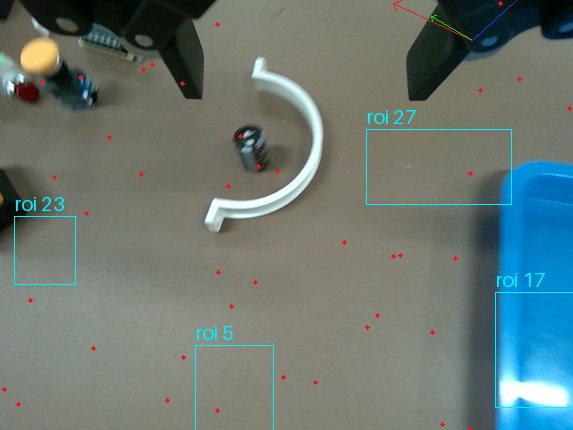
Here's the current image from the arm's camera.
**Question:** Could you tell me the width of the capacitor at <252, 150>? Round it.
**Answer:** ~1 in

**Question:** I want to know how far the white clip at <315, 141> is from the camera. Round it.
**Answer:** ~14 in

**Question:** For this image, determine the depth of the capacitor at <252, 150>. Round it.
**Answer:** ~13 in

